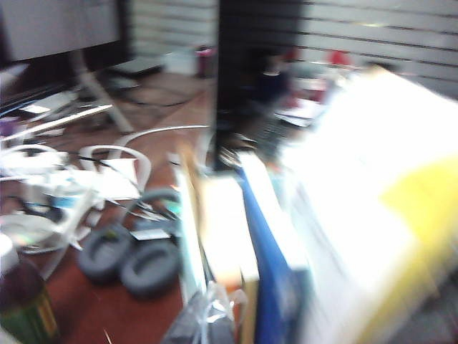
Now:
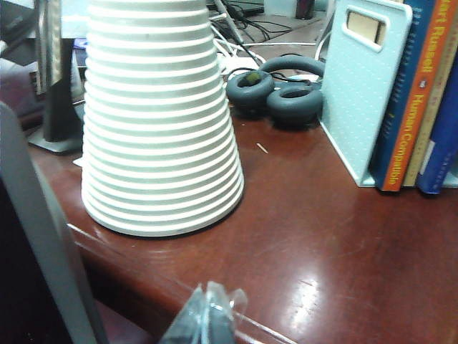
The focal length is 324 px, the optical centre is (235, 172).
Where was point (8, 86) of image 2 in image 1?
out of view
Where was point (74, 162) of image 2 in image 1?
out of view
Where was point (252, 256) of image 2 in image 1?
out of view
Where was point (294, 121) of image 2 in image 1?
[149, 296]
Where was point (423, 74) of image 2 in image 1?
out of view
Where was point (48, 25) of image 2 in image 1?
out of view
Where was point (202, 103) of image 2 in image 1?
out of view
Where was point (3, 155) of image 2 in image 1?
out of view
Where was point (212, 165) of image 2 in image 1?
out of view
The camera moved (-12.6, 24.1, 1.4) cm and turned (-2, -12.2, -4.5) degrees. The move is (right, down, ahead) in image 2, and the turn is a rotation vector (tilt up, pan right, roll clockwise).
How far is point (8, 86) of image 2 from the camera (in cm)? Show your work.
In image 1: out of view, so can't triangulate
Depth by eye ≈ 47.9 cm
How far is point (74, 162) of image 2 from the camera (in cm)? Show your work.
In image 1: out of view, so can't triangulate
Depth by eye ≈ 40.8 cm
